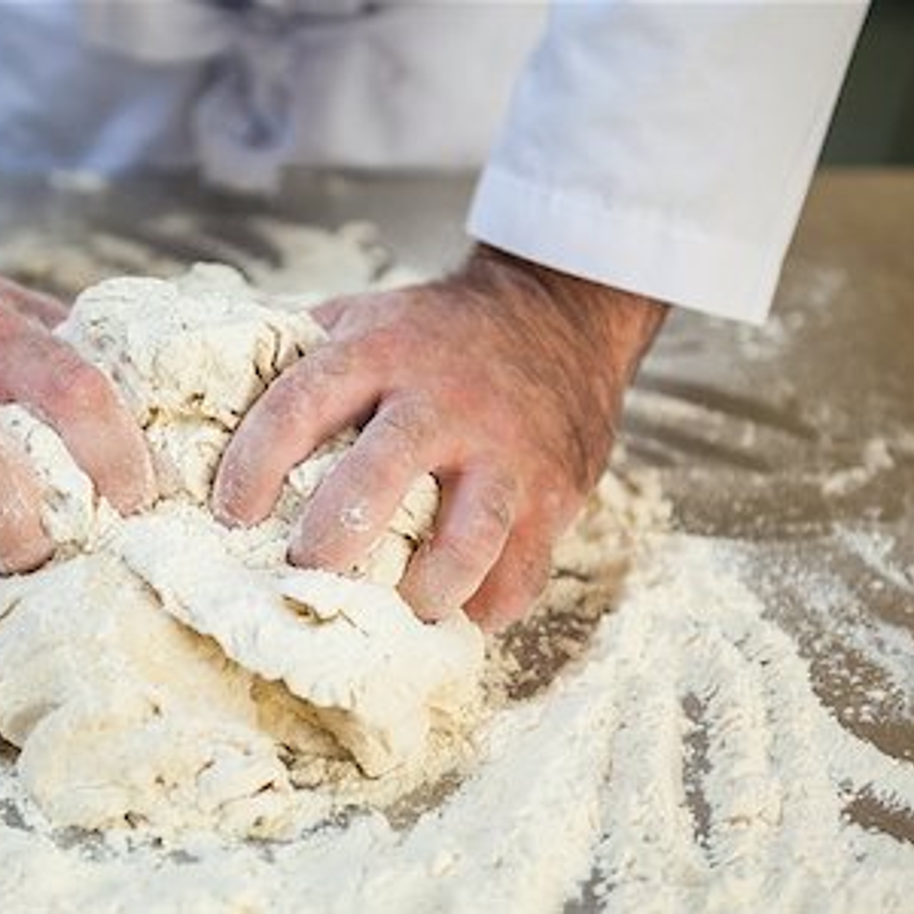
**ok so the dough at <178, 601> and point <150, 41>, which one is further away from the camera in this shot**
point <150, 41>

**How far does the camera sit from point <169, 583>?**
88.3 centimeters

**Could you estimate how far point <808, 644> is from the camera?**
98.4 centimeters

